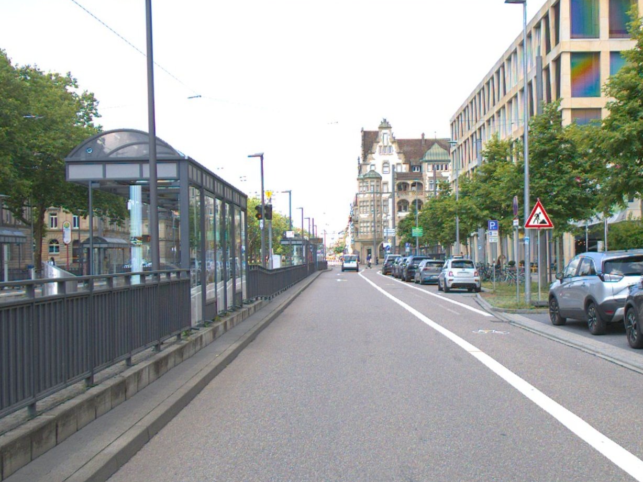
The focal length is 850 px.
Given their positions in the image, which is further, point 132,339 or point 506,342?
point 506,342

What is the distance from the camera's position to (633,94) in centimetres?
2388

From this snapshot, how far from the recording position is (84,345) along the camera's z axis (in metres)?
7.46

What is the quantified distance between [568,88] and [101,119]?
43092 mm

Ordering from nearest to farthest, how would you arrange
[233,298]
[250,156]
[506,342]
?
[506,342]
[233,298]
[250,156]

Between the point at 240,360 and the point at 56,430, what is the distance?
6.41 meters

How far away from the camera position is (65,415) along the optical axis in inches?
252

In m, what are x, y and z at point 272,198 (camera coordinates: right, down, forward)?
(-1.80, -1.49, 31.00)

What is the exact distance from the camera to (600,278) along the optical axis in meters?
16.8

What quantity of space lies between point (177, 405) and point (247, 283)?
1292cm

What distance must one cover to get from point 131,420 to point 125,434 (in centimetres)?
58

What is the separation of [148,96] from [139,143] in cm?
164

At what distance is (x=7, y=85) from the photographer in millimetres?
49897

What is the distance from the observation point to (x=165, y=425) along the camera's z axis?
7.68m

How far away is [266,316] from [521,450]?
1377cm

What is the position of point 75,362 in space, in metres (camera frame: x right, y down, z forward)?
(-2.06, 0.97, 7.16)

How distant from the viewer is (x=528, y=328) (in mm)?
19100

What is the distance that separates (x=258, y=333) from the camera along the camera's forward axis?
53.9 feet

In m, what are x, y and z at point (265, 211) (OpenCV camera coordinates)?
(-2.05, -1.03, 31.22)

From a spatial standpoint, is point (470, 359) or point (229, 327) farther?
point (229, 327)

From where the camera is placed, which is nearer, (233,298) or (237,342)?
(237,342)

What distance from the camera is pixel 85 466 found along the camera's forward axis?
5.76 meters

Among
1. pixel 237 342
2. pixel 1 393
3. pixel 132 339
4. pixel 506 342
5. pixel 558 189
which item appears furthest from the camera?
pixel 558 189
